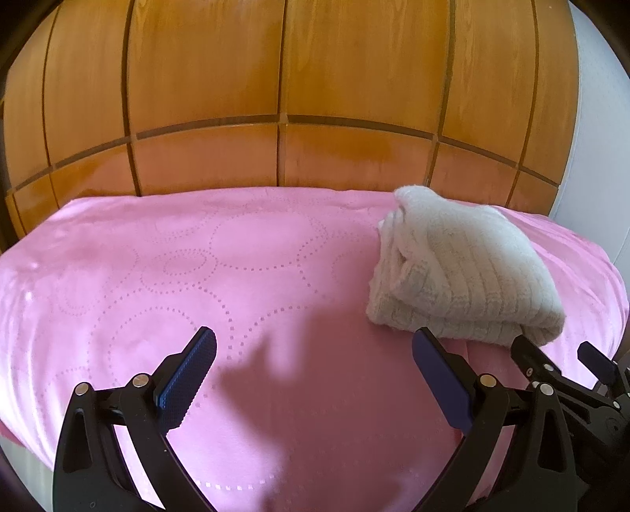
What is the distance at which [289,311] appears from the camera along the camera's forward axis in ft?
0.79

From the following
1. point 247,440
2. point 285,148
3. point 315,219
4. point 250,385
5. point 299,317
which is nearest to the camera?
point 247,440

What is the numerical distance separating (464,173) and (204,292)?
0.73m

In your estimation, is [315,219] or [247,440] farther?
[315,219]

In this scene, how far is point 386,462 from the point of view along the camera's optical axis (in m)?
0.12

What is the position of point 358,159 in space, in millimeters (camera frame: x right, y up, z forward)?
(98, 245, 547)

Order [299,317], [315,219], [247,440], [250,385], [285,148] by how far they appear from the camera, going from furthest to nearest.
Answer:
[285,148] > [315,219] > [299,317] > [250,385] > [247,440]

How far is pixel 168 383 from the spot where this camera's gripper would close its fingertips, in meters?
0.09

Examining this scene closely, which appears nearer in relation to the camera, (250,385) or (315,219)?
(250,385)

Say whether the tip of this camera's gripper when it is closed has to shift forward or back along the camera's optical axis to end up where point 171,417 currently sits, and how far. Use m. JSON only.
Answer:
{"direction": "back", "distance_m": 0.074}

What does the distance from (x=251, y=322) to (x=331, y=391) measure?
10.3cm

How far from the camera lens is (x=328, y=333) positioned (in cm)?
22.3

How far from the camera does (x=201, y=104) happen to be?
1.345 feet

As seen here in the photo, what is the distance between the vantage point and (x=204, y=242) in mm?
337

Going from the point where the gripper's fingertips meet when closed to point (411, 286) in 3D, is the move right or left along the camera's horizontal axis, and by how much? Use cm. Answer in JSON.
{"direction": "right", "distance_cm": 6.9}

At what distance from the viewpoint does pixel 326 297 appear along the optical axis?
0.860ft

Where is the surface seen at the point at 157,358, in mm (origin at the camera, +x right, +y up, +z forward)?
(-152, -94, 178)

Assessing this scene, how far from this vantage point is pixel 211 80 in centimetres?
38.0

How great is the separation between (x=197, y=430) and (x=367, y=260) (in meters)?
0.28

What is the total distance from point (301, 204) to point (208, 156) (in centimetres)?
26.8

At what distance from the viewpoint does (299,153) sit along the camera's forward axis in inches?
20.55

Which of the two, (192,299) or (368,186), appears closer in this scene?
(192,299)

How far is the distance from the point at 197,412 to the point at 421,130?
681mm

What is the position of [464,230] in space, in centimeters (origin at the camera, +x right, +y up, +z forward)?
(15.4, 3.1, 21.8)

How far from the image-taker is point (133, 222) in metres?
0.38

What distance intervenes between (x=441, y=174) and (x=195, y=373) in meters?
0.71

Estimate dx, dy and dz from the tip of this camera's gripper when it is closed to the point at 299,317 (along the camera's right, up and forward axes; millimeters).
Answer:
(-19, -23, 107)
